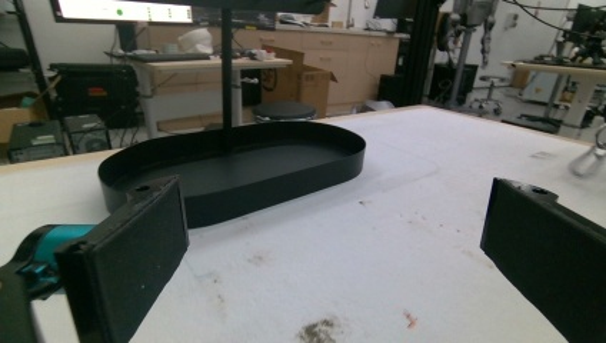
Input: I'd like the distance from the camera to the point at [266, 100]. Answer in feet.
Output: 8.4 feet
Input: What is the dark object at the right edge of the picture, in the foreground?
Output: A black gripper finger
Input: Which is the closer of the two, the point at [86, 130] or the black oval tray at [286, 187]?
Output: the black oval tray at [286, 187]
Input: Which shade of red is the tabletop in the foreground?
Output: White
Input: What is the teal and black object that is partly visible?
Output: It is a rounded object with a shiny teal surface and black parts.
